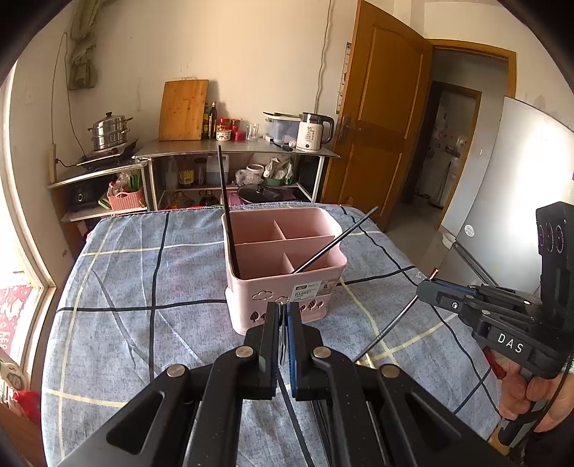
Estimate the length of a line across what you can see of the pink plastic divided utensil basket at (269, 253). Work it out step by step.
Actual size ≈ 14.5 cm
Edges: (226, 273), (345, 266)
Size in the image = sqrt((345 - 226)^2 + (273 - 266)^2) = 119 px
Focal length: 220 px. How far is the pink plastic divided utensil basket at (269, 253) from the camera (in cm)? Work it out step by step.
Depth = focal length * actual size / size in the image = 220 * 14.5 / 119 = 26.8 cm
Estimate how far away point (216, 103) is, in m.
1.236
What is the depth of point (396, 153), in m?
1.503
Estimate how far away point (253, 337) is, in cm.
9.3
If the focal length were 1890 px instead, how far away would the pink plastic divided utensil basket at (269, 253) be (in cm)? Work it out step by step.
Depth = focal length * actual size / size in the image = 1890 * 14.5 / 119 = 230.3 cm
